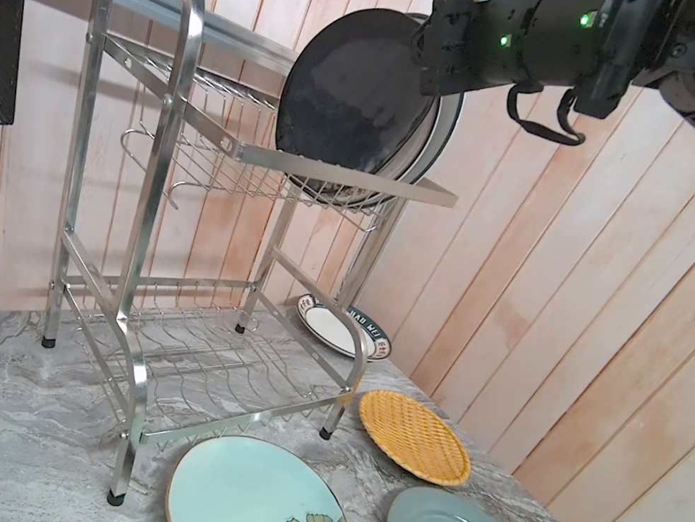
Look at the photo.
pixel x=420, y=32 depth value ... 15.8 in
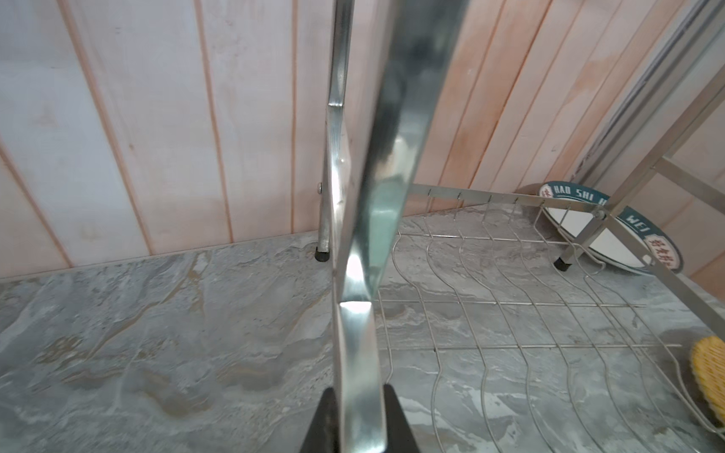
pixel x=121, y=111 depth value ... 8.3 in
